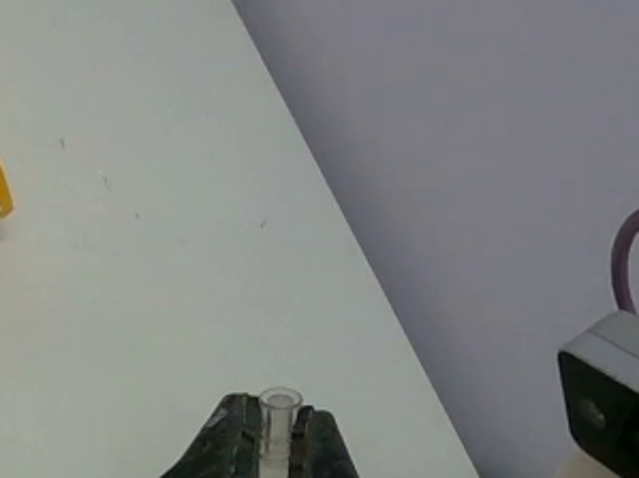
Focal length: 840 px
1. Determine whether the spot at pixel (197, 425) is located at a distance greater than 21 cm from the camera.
Yep.
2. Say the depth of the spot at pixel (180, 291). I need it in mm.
554
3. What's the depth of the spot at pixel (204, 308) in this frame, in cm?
56.3
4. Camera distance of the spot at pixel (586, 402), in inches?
8.9
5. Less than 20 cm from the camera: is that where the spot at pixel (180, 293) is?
Nope.
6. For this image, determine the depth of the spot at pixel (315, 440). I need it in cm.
12.0
